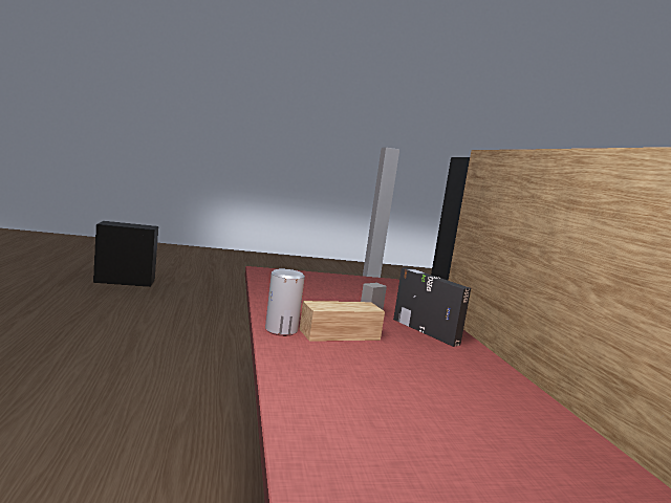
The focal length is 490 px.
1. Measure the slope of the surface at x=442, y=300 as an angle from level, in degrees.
90 deg
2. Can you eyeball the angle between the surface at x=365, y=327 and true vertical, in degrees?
0 deg
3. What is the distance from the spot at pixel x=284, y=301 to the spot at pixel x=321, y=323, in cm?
8 centimetres
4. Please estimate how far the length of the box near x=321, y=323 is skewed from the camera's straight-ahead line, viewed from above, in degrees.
67 deg
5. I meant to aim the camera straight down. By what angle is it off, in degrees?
80 deg
